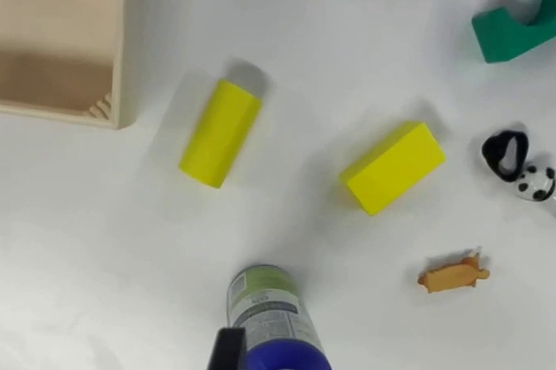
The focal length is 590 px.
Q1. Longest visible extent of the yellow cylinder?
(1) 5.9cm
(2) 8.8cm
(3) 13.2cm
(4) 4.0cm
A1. 1

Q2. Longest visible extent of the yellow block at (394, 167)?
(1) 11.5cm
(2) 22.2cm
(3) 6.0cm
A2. 3

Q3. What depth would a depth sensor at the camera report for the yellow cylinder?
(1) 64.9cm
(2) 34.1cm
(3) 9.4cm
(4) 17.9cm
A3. 2

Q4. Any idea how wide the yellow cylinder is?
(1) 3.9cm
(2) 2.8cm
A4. 2

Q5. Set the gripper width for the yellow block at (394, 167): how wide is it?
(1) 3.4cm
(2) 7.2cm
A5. 1

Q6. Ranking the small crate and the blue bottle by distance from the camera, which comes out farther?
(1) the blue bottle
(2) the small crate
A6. 2

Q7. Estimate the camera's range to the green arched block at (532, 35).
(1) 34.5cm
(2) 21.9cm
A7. 1

